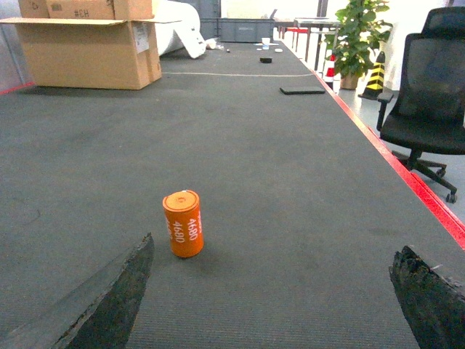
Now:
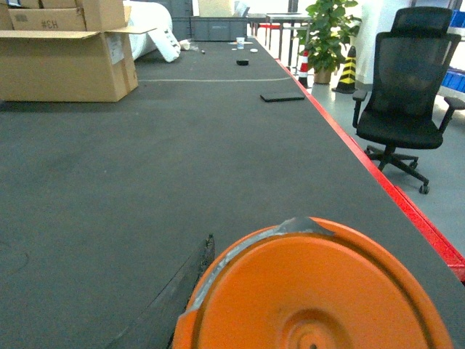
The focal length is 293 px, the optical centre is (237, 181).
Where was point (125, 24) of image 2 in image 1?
[152, 16]
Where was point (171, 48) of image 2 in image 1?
[196, 45]
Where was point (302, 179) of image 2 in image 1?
[314, 162]
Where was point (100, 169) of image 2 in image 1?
[116, 145]
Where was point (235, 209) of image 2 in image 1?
[242, 184]
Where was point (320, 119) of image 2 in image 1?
[338, 111]
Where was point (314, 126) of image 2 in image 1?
[332, 116]
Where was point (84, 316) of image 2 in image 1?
[83, 265]
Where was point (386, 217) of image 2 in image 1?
[398, 200]
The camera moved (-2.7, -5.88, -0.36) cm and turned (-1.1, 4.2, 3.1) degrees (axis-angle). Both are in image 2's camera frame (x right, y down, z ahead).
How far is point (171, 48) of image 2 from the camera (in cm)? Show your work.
Match in image 1: (196, 45)
Lens distortion: small
Corrected for the turn = (196, 45) rotated by (1.1, -4.2, -3.1) degrees = (166, 39)
Parallax in y = 39 - 48 = -9 px, too small to triangulate
Estimated depth ≈ 186.5 cm
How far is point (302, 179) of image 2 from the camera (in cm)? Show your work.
Match in image 1: (314, 162)
Lens distortion: small
Corrected for the turn = (314, 162) rotated by (1.1, -4.2, -3.1) degrees = (290, 153)
Parallax in y = 153 - 179 = -26 px
Pixels from centre = 153 - 181 = -28 px
Depth = (focal length · move down - pixels from centre · move ahead) / parallax = (293 · (-5.88) - (-28) · (-0.36)) / (-26) = (-1722.84 - 10.08) / (-26) = -1732.92 / (-26) = 66.7 cm
